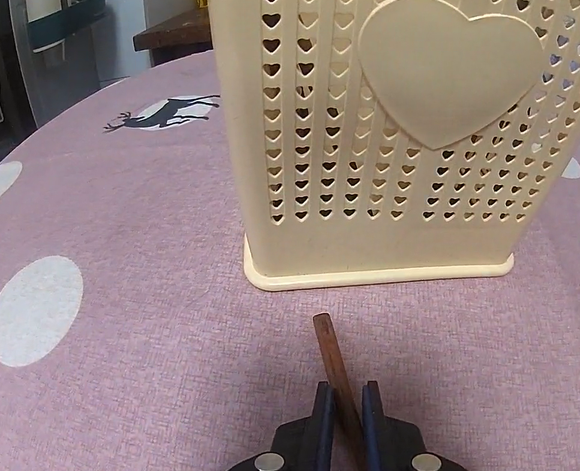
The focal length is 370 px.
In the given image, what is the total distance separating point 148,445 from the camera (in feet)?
0.364

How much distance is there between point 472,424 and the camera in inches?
4.30

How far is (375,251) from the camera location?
150 millimetres

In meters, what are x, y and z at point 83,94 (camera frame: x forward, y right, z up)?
(0.754, -0.513, 0.361)

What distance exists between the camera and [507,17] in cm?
7.5

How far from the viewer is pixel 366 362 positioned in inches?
5.20

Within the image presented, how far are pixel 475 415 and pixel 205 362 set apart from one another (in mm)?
106

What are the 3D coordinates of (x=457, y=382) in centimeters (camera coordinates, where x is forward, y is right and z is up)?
(12.2, 6.4, -5.5)

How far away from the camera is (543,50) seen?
0.081 m

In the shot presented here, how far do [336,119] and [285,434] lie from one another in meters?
0.089

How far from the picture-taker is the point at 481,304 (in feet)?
0.488

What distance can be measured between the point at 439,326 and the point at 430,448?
0.175 feet

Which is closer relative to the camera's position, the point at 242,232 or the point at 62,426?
the point at 62,426

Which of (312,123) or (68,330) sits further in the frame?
(68,330)

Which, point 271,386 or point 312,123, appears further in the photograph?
point 271,386

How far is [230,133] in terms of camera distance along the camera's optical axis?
0.111 m

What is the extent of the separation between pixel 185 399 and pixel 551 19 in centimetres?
17.7

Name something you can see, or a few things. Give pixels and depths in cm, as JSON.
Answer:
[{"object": "cream perforated utensil holder", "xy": [408, 108], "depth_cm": 10.0}, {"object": "brown wooden stick", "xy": [330, 341], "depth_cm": 13.6}, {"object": "pink dotted tablecloth", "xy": [108, 377], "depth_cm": 13.1}]
